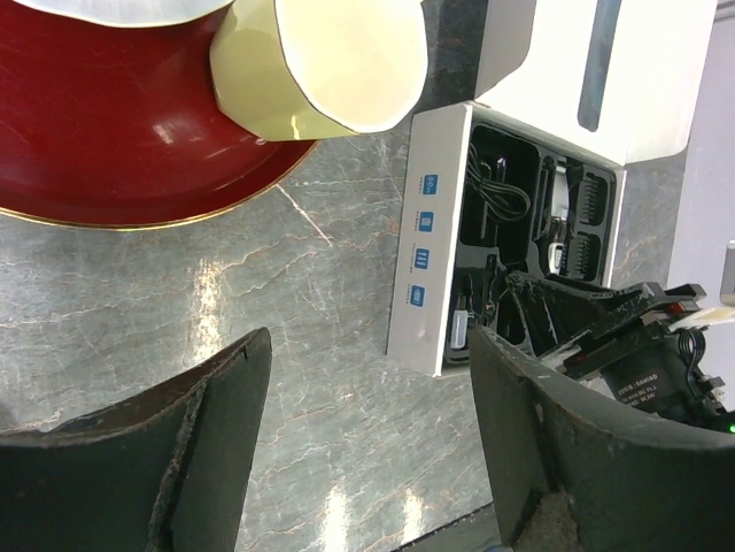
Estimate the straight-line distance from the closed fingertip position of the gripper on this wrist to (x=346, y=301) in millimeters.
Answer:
209

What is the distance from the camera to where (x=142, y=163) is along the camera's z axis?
0.250m

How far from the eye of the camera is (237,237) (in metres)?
0.295

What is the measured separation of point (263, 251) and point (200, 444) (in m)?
0.231

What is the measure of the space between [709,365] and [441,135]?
0.715 meters

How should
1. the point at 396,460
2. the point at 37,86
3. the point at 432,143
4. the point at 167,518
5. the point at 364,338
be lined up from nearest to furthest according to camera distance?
1. the point at 167,518
2. the point at 37,86
3. the point at 432,143
4. the point at 364,338
5. the point at 396,460

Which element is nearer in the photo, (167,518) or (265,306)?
(167,518)

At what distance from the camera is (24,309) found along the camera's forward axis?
9.08 inches

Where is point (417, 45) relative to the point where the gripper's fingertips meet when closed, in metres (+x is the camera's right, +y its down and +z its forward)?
(0.023, -0.131, 0.068)

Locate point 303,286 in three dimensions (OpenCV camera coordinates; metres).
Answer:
(-0.052, 0.007, 0.332)

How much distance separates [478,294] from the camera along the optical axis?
0.375 meters

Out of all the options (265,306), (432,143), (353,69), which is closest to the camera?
(353,69)

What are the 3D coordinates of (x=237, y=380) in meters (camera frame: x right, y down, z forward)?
(-0.034, 0.025, 0.110)

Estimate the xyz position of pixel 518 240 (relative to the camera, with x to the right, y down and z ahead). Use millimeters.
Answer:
(134, -34, 417)

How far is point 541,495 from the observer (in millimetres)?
84

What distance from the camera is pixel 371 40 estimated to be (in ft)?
0.675

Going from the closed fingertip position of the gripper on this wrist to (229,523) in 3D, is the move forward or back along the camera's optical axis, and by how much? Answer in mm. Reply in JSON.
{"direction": "back", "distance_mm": 45}

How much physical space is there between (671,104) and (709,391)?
0.992ft

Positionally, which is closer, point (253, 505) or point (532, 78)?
point (253, 505)

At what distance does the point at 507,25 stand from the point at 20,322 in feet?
1.106

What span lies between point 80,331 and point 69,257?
4.2cm

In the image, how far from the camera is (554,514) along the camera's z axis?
0.079 meters

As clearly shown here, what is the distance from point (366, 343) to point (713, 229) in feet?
2.320

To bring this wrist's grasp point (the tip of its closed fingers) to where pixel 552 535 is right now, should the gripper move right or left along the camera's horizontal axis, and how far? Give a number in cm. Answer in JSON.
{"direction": "right", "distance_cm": 3.4}

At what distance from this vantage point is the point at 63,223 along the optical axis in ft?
0.700

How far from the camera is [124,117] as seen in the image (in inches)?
9.52

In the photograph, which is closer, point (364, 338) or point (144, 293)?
point (144, 293)
